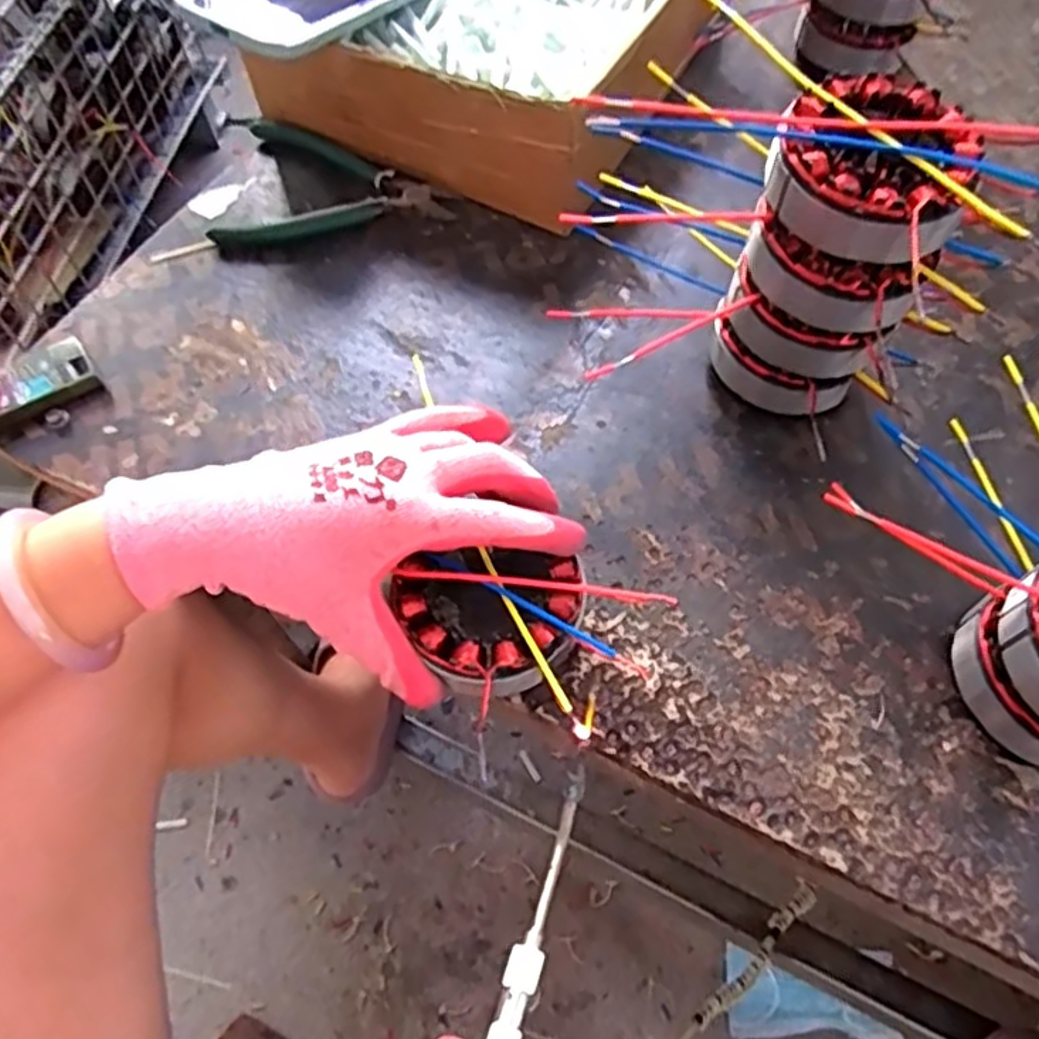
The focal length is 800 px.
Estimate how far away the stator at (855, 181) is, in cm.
35.5
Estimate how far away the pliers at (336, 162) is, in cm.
52.9
